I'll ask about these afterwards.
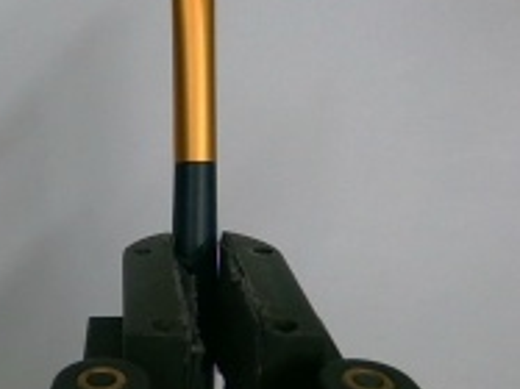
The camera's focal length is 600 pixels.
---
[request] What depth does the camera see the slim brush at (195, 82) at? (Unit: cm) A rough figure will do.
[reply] 9cm
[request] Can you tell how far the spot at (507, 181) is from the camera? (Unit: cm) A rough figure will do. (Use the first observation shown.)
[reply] 20cm
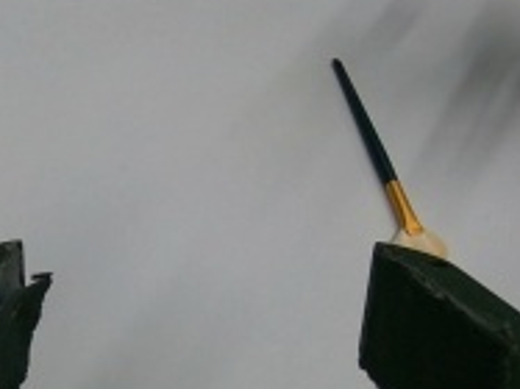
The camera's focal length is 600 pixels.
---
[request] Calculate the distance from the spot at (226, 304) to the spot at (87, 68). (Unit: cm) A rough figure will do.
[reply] 18cm
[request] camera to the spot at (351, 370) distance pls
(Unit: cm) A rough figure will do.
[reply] 27cm
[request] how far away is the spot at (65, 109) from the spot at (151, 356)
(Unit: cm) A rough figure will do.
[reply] 16cm
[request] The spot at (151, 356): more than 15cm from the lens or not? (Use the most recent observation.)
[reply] yes
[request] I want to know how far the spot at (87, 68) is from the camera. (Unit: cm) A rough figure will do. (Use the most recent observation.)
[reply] 37cm
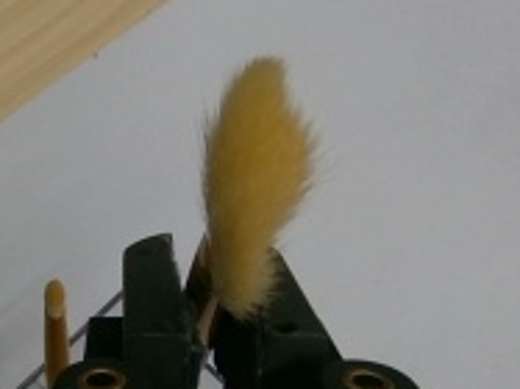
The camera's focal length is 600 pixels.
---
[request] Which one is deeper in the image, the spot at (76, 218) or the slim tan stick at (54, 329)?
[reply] the spot at (76, 218)
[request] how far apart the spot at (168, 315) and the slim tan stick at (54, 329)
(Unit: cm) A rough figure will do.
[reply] 8cm
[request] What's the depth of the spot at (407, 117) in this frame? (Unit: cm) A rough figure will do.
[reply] 38cm
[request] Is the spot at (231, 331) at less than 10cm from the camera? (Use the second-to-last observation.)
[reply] no
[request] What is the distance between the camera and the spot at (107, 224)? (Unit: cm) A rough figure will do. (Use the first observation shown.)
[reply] 17cm
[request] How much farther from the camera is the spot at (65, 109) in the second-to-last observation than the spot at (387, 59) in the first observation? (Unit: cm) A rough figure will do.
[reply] 14cm
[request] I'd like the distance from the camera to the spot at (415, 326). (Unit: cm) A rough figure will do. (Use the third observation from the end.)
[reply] 18cm
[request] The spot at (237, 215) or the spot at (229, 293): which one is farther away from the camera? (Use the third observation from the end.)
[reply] the spot at (237, 215)
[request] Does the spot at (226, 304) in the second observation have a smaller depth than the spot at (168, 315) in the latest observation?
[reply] no
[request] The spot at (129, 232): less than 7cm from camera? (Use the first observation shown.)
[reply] no
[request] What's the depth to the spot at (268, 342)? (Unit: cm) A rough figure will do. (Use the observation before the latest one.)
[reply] 27cm
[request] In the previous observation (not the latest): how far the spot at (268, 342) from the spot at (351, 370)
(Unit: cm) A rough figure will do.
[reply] 4cm
